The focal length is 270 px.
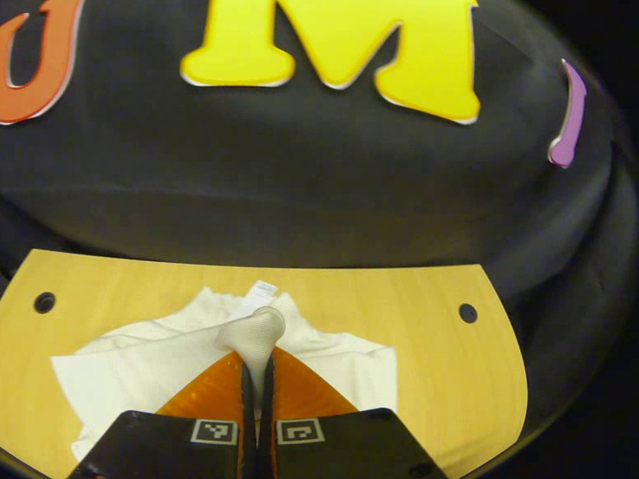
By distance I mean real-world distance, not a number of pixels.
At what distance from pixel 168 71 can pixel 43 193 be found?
0.947 feet

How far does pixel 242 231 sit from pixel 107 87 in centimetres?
25.7

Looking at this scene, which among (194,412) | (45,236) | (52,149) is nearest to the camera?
(194,412)

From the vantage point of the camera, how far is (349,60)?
18.0 centimetres

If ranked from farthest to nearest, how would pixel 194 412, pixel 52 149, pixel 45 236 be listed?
pixel 45 236 → pixel 52 149 → pixel 194 412

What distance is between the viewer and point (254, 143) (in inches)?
9.28

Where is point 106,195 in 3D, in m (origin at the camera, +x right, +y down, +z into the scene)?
(-0.262, -0.066, 0.245)

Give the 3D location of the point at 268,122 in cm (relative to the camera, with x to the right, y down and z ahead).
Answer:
(-4.3, -12.6, 22.1)

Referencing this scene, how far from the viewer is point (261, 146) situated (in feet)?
0.786

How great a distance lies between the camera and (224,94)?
0.631ft

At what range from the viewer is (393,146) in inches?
10.10

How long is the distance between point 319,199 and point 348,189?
0.036 meters

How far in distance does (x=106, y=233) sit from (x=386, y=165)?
1.274ft

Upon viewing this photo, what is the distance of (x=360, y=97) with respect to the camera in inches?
8.35

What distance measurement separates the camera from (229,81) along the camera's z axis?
7.15 inches

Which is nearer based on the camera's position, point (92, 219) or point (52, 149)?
point (52, 149)

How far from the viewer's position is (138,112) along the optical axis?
0.184 m

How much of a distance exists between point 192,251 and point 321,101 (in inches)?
10.90

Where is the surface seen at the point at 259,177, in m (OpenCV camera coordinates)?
(-0.062, -0.076, 0.266)

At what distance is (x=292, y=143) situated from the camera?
0.242 meters

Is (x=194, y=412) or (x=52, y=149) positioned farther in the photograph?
(x=52, y=149)

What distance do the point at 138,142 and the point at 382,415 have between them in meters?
0.313
